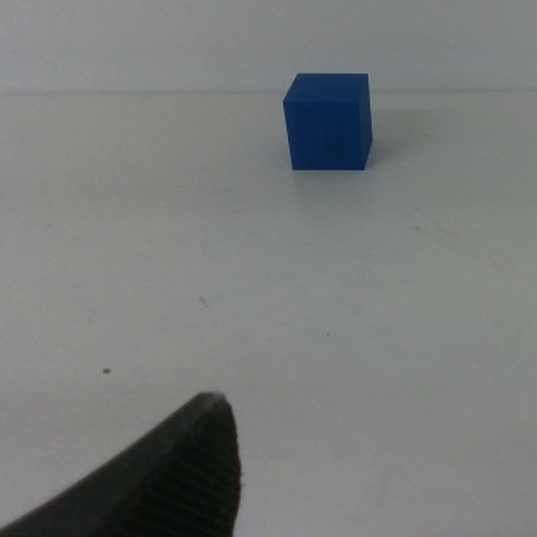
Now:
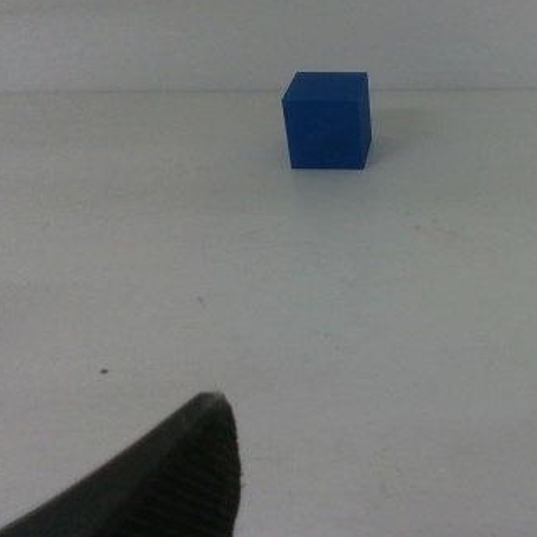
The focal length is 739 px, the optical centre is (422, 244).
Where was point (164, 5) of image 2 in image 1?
[165, 7]
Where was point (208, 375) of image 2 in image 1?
[209, 375]
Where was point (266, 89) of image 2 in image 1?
[266, 90]
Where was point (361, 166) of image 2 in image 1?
[361, 167]
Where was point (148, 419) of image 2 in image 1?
[149, 419]
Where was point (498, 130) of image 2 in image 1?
[498, 131]
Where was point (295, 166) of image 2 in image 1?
[296, 167]
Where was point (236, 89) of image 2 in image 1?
[237, 90]
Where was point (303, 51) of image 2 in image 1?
[304, 52]
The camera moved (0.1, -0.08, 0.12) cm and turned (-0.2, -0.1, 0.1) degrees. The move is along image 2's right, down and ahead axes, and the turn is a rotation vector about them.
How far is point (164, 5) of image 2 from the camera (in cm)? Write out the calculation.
Match in image 1: (165, 7)
Lens distortion: small
Corrected for the turn = (165, 7) rotated by (0.2, 0.1, -0.1) degrees = (166, 5)
Parallax in x = 166 − 164 = 2 px, too small to triangulate
Depth by eye ≈ 61.4 cm
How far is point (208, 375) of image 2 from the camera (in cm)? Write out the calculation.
Match in image 1: (209, 375)
Lens distortion: small
Corrected for the turn = (209, 375) rotated by (0.2, 0.1, -0.1) degrees = (211, 373)
Parallax in x = 211 − 208 = 3 px, too small to triangulate
Depth by eye ≈ 34.9 cm
